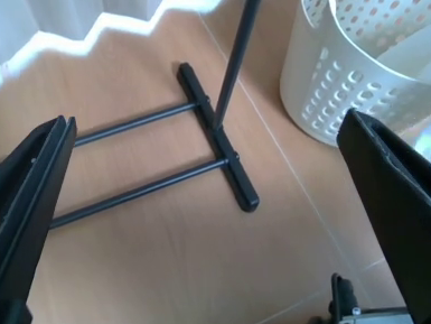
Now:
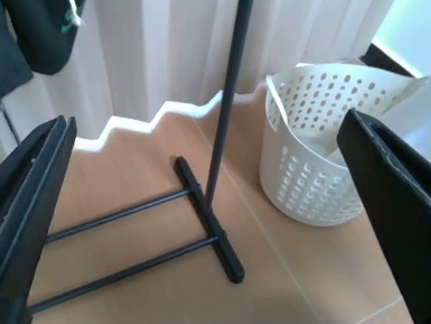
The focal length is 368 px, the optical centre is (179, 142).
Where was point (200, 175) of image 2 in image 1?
[209, 86]
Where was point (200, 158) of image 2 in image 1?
[209, 65]
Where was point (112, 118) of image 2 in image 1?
[102, 15]
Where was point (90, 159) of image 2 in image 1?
[74, 65]
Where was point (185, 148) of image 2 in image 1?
[190, 52]
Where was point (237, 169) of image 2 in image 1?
[252, 79]
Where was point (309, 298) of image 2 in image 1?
[332, 231]
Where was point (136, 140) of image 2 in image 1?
[131, 43]
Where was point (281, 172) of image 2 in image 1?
[313, 82]
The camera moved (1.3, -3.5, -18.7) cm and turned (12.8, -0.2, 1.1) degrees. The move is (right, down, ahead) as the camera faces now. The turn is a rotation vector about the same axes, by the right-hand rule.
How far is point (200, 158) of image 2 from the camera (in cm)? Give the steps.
Match in image 1: (209, 65)
Lens distortion: small
With the camera's turn undone = (209, 65) rotated by (-12.8, 0.2, -1.1) degrees = (209, 148)
Disparity in y = 148 - 158 = -10 px
Pixels from centre = 148 - 142 = 6 px
Depth = (focal length · move down - pixels from centre · move ahead) / disparity = (368 · (-3.5) - 6 · (-18.7)) / (-10) = (-1288 - (-112.2)) / (-10) = -1175.8 / (-10) = 117.6 cm
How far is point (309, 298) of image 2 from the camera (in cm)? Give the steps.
Match in image 1: (332, 231)
Lens distortion: small
With the camera's turn undone = (332, 231) rotated by (-12.8, 0.2, -1.1) degrees = (349, 321)
Disparity in x = 349 - 309 = 40 px
Pixels from centre = 349 - 179 = 170 px
Depth = (focal length · move right - pixels from centre · move ahead) / disparity = (368 · 1.3 - 170 · (-18.7)) / 40 = (478.4 - (-3179)) / 40 = 3657.4 / 40 = 91.4 cm
